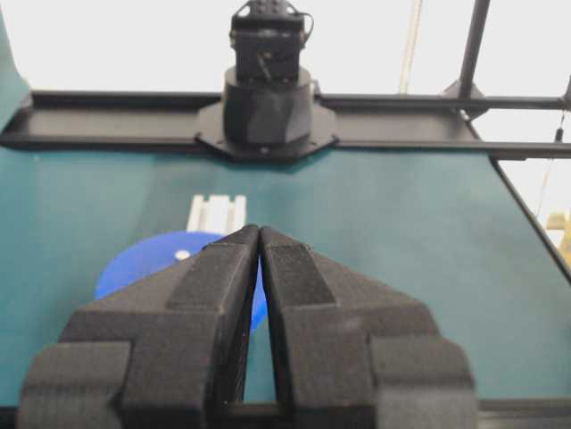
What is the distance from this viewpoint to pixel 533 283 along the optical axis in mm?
563

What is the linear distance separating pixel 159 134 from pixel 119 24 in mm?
372

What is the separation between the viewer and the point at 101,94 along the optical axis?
3.078ft

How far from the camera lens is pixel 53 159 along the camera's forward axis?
30.12 inches

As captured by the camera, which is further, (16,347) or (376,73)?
(376,73)

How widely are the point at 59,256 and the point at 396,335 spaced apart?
1.784 feet

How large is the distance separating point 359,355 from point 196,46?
1110mm

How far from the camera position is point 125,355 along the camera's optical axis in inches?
3.36

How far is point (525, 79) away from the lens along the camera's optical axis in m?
1.250

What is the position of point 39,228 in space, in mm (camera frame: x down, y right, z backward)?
(19, -256, -619)

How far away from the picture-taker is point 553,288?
0.558m

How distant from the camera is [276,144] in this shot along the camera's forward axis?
778 millimetres

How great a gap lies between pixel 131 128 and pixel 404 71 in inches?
24.85

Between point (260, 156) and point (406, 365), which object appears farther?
point (260, 156)

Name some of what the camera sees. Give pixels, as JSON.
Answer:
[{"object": "wider gear", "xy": [142, 264]}]

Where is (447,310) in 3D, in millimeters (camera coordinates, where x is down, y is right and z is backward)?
(92, 160, -526)

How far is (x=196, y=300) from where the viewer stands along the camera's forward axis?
0.102 m

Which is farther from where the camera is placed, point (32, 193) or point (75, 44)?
point (75, 44)
